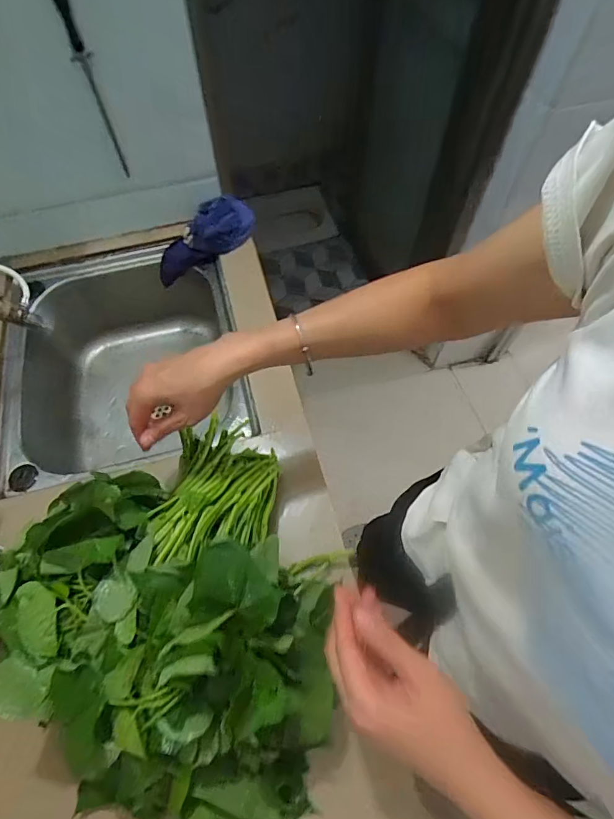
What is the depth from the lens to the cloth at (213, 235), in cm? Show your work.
Edges: (159, 264), (252, 211)
Physical span parallel to the image plane ~ 18.9 cm
Span in pixels = sqrt((252 - 159)**2 + (264 - 211)**2) = 107 px
Focal length ~ 430 px
Depth = focal length * physical span / span in pixels = 430 * 18.9 / 107 = 76.0 cm
